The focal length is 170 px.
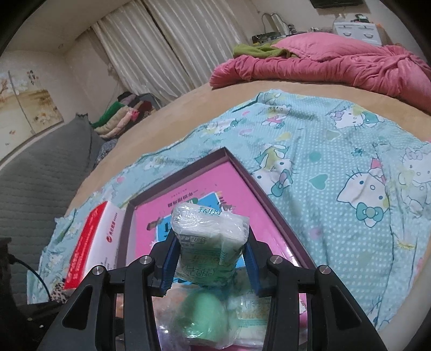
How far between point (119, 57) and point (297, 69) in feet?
8.98

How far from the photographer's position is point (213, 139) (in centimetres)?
41.5

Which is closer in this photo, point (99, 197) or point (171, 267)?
point (171, 267)

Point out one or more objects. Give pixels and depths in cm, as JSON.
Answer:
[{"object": "crinkly tissue pack", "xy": [208, 243], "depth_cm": 9.9}]

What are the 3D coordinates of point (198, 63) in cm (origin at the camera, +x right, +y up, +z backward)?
(-22.4, 198.2, -220.3)

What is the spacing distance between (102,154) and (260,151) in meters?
1.42

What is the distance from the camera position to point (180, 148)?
48.7 cm

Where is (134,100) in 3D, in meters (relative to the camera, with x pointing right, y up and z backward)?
(-1.144, 1.241, -2.029)

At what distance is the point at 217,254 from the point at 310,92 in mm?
535

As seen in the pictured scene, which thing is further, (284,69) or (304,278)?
(284,69)

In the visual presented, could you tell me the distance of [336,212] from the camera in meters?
0.14

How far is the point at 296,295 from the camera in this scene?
51mm

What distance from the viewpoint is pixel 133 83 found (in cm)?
206.9

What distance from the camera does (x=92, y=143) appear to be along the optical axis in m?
1.34

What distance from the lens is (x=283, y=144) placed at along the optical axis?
26.3 centimetres

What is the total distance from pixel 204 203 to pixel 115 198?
367 millimetres

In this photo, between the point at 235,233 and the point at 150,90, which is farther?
the point at 150,90

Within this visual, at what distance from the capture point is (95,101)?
2.00 metres
